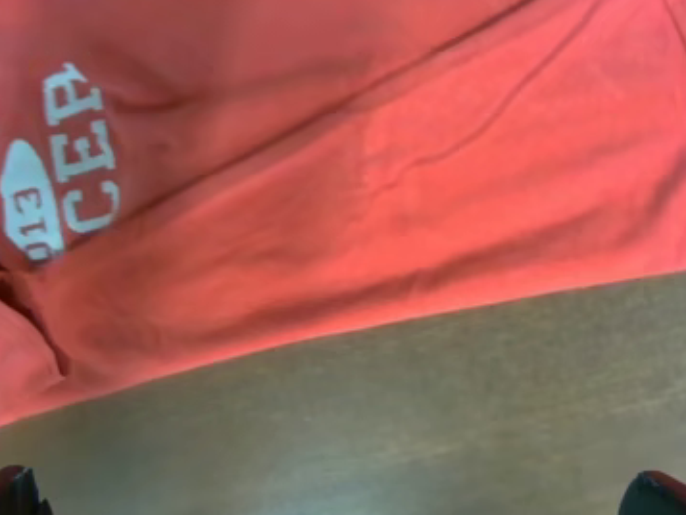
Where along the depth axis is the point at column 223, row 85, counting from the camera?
370 mm
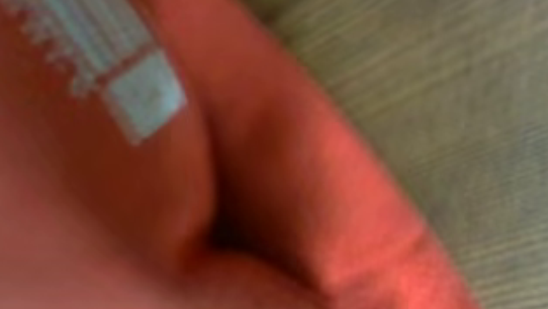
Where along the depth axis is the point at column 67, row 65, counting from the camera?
125 mm
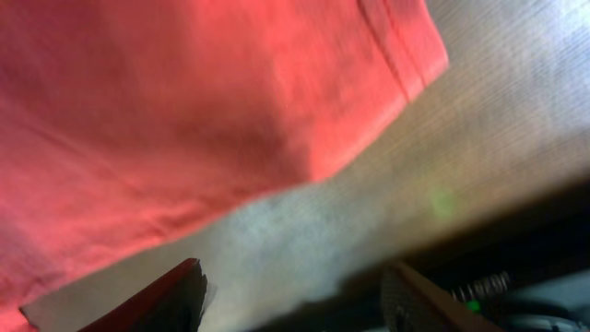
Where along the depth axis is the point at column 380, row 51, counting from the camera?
100 mm
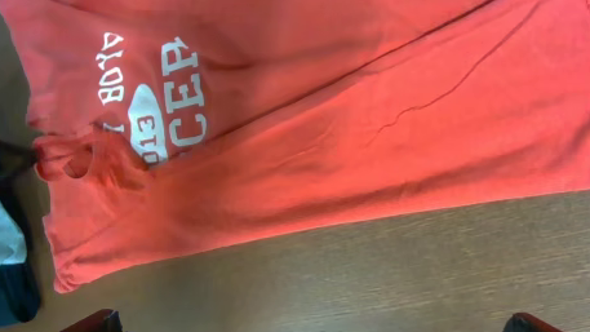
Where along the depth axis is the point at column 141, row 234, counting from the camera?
477 mm
